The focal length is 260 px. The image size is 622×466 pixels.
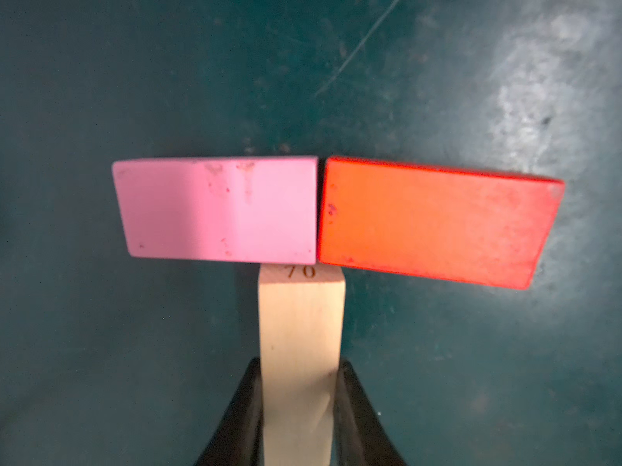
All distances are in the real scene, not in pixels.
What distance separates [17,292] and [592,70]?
0.205 m

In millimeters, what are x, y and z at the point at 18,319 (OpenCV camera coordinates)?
(-125, 35, 107)

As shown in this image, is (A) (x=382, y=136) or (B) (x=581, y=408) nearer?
(A) (x=382, y=136)

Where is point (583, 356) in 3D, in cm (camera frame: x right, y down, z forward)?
(9.0, 3.8, 9.1)

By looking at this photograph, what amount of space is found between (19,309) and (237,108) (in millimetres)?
123

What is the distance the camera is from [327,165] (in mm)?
66

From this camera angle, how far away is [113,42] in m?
0.074

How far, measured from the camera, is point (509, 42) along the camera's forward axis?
0.067 m

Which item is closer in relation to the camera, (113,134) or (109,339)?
(113,134)

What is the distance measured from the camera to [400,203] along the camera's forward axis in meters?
0.067

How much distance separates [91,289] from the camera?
0.099m

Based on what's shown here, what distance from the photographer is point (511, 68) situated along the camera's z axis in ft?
0.226

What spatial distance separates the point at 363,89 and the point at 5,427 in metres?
0.220

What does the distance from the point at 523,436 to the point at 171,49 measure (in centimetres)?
17.3

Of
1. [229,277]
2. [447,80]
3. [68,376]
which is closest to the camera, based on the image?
[447,80]

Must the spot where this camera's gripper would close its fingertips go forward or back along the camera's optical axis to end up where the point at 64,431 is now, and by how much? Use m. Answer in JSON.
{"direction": "forward", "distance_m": 0.028}

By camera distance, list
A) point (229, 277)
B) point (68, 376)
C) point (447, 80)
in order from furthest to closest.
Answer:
1. point (68, 376)
2. point (229, 277)
3. point (447, 80)

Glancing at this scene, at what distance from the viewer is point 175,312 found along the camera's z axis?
0.325 feet

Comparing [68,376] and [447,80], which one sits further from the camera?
[68,376]

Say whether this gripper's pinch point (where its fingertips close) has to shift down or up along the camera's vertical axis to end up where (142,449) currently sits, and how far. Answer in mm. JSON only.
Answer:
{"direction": "down", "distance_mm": 48}

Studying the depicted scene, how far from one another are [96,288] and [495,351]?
148 millimetres

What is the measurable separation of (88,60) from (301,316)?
0.096 metres

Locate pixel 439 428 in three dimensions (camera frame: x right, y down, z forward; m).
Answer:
(0.049, 0.071, 0.105)

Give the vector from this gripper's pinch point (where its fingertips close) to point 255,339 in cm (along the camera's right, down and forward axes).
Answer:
(-1.7, -1.1, 0.3)

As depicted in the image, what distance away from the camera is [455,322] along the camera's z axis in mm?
91

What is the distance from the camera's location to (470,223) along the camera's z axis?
0.067m

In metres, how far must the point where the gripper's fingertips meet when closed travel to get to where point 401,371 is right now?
0.037
